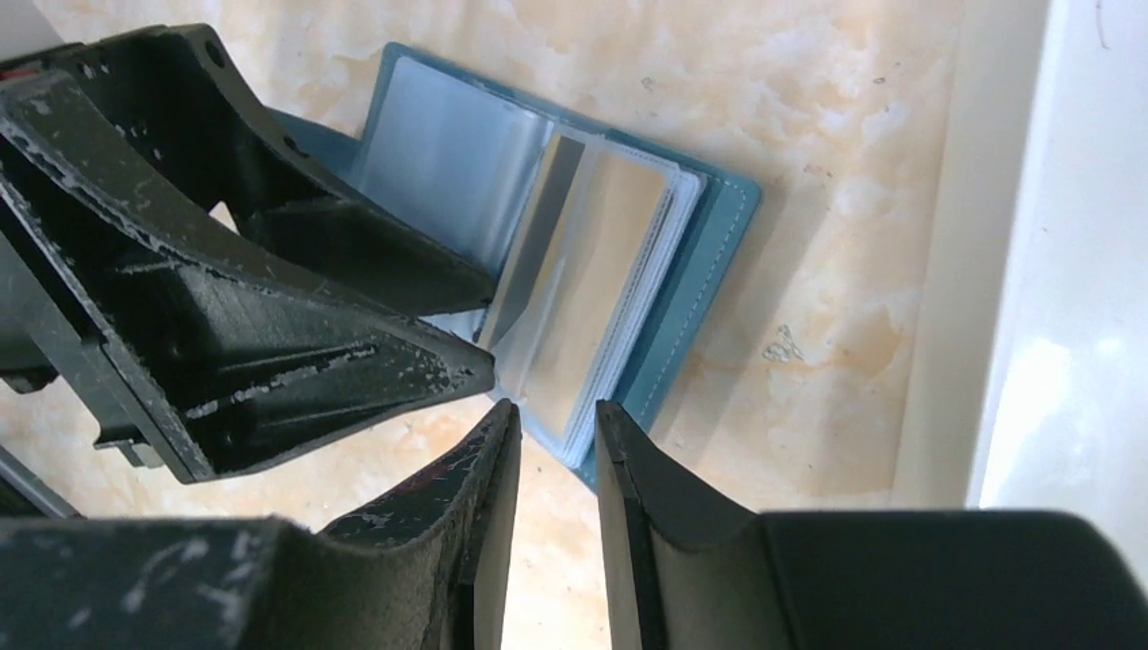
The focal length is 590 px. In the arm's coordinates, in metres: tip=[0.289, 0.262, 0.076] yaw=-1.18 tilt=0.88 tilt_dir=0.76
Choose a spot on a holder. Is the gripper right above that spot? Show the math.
Holder: pixel (711, 278)
Going straight down, the gripper lands at: (612, 385)
Error right in the picture ≈ 0.030 m
Error up in the picture ≈ 0.034 m
Picture right, in the arm's axes = (cos(yaw), sin(yaw)) = (cos(-1.18), sin(-1.18)) = (0.381, -0.925)
Picture up, in the arm's axes = (-sin(yaw), cos(yaw)) = (0.925, 0.381)
Move = error right × picture right + error up × picture up = 0.030 × (0.381, -0.925) + 0.034 × (0.925, 0.381) = (0.043, -0.015) m
Goal = tip + move = (0.289, 0.262) + (0.043, -0.015) = (0.332, 0.247) m
Distance to move = √(0.043² + (-0.015)²) = 0.046 m
Lined up (within 0.02 m)? 0.046 ≥ 0.02, so no
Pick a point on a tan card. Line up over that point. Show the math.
Tan card: pixel (603, 271)
Going straight down, the gripper lands at: (612, 385)
Error right in the picture ≈ -0.004 m
Error up in the picture ≈ 0.036 m
Picture right, in the arm's axes = (cos(yaw), sin(yaw)) = (cos(-1.18), sin(-1.18)) = (0.381, -0.925)
Picture up, in the arm's axes = (-sin(yaw), cos(yaw)) = (0.925, 0.381)
Move = error right × picture right + error up × picture up = -0.004 × (0.381, -0.925) + 0.036 × (0.925, 0.381) = (0.032, 0.017) m
Goal = tip + move = (0.289, 0.262) + (0.032, 0.017) = (0.321, 0.279) m
Distance to move = √(0.032² + 0.017²) = 0.036 m
Lined up already (within 0.02 m)? 0.036 ≥ 0.02, so no
